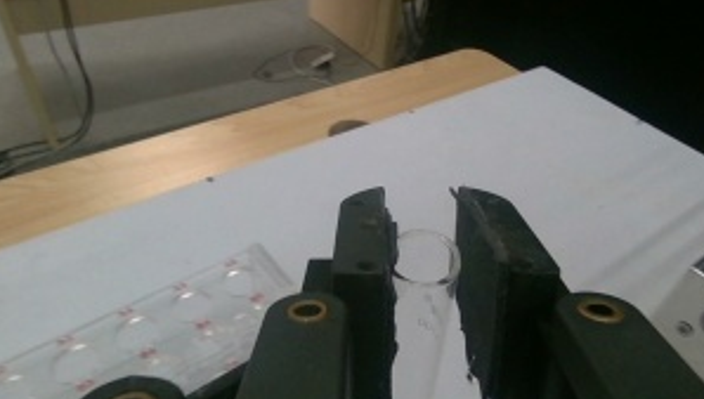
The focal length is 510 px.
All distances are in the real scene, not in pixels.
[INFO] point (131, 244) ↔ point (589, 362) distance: 33 centimetres
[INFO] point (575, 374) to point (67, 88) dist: 196 centimetres
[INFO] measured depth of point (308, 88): 187 centimetres
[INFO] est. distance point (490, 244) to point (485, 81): 54 centimetres
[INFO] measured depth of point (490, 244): 9 centimetres
